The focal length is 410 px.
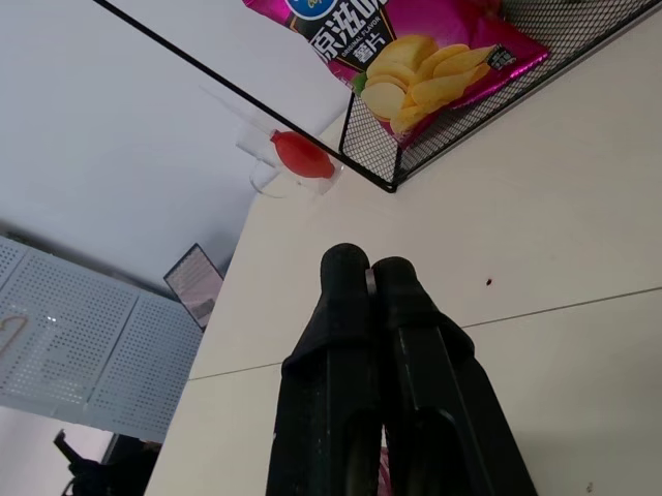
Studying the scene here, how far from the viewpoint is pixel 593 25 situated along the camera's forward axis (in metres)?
0.261

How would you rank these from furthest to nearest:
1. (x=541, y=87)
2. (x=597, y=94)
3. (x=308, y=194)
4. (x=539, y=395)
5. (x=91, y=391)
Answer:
(x=91, y=391)
(x=308, y=194)
(x=541, y=87)
(x=597, y=94)
(x=539, y=395)

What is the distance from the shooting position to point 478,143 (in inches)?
12.26

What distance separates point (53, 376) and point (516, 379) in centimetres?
152.7

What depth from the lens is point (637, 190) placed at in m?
0.190

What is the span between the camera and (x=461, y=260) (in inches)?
10.55

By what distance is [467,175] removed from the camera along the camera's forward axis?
30.6 cm

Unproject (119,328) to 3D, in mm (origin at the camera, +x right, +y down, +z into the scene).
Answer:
(-743, 289, 1441)

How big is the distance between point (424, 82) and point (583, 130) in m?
0.118

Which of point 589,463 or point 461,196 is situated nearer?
point 589,463

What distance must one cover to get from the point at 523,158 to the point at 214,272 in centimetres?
88.0

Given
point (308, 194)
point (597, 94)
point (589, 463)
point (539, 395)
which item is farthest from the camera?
point (308, 194)

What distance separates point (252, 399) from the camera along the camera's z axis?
1.441 ft

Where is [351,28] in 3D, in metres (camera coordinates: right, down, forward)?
(0.018, -0.158, 0.290)

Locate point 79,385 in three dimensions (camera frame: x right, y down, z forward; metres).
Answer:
(-0.829, 0.464, 1.339)

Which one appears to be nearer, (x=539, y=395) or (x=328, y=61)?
(x=539, y=395)

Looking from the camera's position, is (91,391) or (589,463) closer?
(589,463)

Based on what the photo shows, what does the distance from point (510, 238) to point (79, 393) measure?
151.9cm

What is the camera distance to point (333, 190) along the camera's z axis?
52.3 centimetres

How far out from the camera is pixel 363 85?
32.4 centimetres

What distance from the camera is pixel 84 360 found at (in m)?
1.362

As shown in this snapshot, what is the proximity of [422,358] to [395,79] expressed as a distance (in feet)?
0.942
